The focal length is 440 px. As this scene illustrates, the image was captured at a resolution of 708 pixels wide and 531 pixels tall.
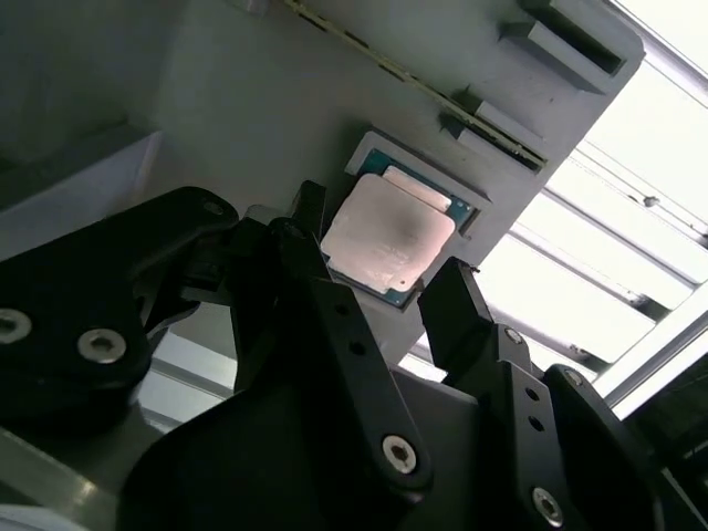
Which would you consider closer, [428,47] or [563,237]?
[428,47]

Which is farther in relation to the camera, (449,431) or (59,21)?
(59,21)

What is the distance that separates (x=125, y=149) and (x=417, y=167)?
102 mm

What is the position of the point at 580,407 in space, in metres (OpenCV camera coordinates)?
(0.053, 0.033, 0.100)

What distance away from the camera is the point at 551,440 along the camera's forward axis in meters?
0.08

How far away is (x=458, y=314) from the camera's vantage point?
13.2 cm

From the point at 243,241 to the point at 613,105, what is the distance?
0.497 feet

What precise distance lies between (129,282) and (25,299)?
0.01 meters

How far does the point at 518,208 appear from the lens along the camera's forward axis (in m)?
0.18

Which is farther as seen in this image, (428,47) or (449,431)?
(428,47)

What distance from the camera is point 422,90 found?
156 mm

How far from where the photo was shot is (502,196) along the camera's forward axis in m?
0.18

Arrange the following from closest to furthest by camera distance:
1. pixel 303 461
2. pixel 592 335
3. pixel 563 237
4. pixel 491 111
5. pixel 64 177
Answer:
pixel 303 461 → pixel 64 177 → pixel 491 111 → pixel 563 237 → pixel 592 335

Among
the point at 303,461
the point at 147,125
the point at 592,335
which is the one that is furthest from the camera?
the point at 592,335

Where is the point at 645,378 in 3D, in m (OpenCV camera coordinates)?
(0.158, 0.062, 0.233)

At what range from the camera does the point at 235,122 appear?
0.17m

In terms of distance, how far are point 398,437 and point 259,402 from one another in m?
0.02

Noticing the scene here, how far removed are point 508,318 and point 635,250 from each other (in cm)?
6.4

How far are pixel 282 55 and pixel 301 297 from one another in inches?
4.15

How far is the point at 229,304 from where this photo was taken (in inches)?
4.12

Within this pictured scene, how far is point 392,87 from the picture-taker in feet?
0.52

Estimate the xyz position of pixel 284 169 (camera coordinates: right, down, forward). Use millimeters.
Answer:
(-27, -37, 174)

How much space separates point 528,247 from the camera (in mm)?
197
